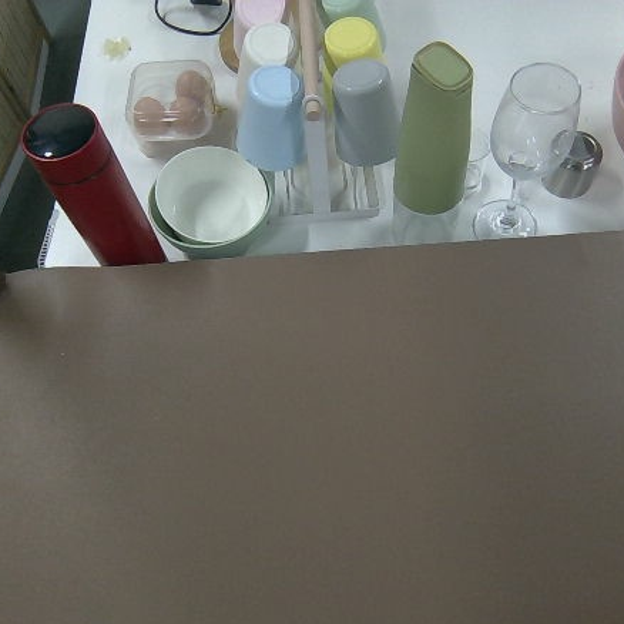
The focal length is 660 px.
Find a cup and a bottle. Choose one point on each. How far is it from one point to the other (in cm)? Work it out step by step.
Cup: at (271, 127), depth ≈ 64.8 cm
Bottle: at (64, 141), depth ≈ 54.4 cm
Difference in the image plane ≈ 16.5 cm
Depth difference = 64.8 - 54.4 = 10.4 cm
Straight-line distance = √(difference in the image plane² + depth difference²) = √(16.5² + 10.4²) = 19.5 cm
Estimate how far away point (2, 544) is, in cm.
50.8
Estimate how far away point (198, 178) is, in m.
0.733
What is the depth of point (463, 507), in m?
0.505
